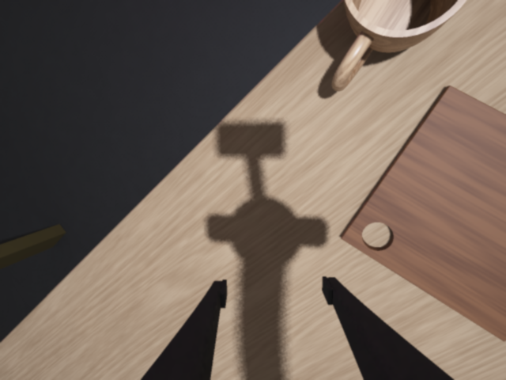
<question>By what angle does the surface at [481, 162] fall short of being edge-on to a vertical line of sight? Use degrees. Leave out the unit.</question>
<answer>90</answer>
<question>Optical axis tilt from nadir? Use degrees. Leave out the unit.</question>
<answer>21</answer>
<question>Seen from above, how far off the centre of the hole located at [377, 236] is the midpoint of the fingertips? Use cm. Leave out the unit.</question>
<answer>6.4</answer>
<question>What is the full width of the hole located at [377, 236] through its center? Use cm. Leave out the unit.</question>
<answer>2.7</answer>
